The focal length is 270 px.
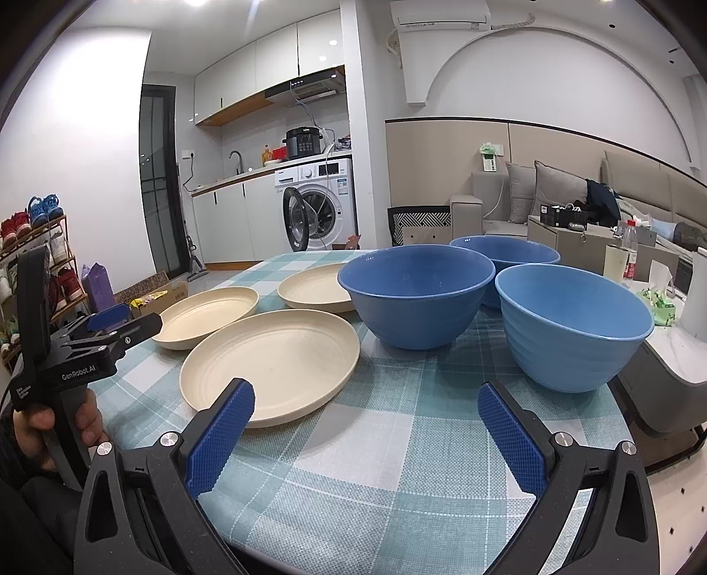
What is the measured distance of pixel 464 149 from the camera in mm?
1815

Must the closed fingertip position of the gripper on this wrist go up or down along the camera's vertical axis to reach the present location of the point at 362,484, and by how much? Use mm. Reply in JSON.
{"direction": "down", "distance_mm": 82}

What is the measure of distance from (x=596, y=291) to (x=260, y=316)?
0.418 m

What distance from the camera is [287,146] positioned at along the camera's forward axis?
70.55 inches

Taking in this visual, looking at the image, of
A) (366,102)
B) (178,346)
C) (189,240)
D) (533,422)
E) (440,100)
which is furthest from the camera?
(189,240)

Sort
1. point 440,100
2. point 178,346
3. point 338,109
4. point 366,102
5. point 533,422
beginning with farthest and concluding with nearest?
point 338,109, point 440,100, point 366,102, point 178,346, point 533,422

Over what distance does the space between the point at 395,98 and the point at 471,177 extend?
94.4cm

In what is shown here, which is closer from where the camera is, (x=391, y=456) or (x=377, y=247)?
(x=391, y=456)

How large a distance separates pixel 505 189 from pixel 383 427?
2091 mm

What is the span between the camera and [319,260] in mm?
684

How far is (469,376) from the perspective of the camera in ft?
0.798

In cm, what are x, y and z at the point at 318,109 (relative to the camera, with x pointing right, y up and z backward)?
(-44.5, 183.8, -202.7)

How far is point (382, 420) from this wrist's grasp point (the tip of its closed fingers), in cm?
9.6

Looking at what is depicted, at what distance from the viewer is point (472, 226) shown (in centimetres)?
138.4

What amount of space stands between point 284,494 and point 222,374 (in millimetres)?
164

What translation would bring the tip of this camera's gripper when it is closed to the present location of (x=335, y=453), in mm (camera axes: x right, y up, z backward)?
(-24, -71, -49)

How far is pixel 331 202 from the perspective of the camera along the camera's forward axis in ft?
5.832

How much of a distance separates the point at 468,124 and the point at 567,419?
2285 mm

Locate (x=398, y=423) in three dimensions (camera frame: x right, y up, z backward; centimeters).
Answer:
(2.5, -9.3, -20.1)

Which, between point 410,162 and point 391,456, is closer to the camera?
point 391,456

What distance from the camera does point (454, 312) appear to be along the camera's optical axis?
227 mm

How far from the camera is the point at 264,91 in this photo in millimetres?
1716

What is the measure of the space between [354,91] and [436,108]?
2.506ft

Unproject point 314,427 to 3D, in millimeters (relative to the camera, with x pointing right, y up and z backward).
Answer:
(-42, -98, -202)

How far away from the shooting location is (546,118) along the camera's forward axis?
144.7 centimetres

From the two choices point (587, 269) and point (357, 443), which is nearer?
point (357, 443)

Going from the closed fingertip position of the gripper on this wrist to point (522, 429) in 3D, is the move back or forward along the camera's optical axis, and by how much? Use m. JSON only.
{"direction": "back", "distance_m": 0.058}
